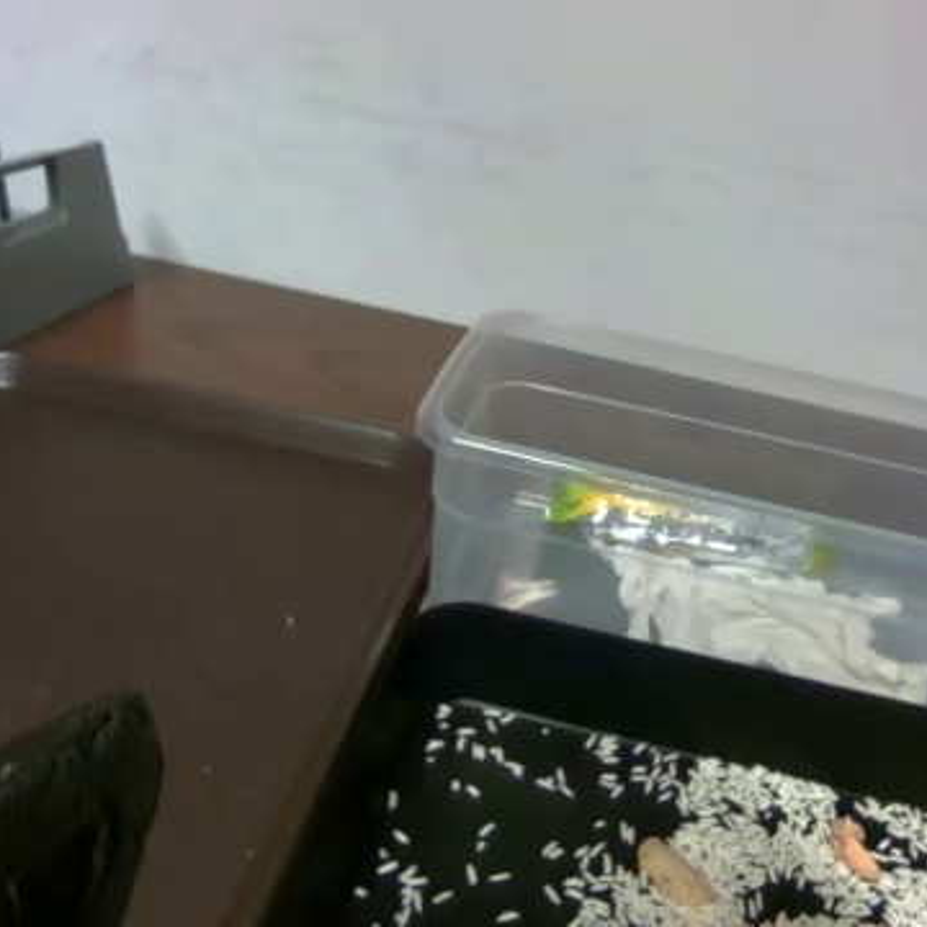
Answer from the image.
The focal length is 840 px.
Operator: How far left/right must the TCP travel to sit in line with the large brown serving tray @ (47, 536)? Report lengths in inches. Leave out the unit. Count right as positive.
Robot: -8.7
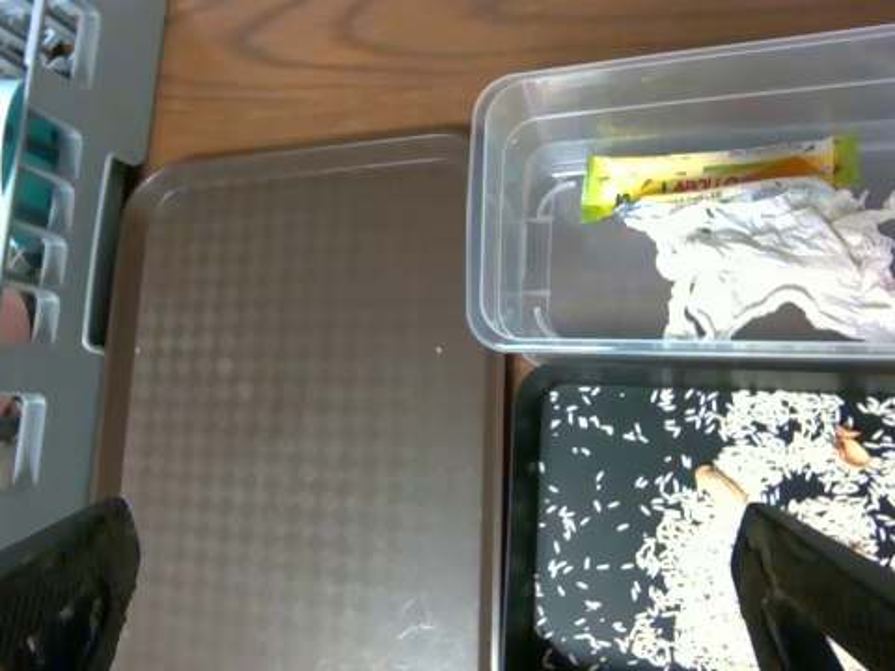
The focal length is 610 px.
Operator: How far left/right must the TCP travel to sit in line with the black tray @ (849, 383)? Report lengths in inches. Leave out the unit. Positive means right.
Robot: +8.5
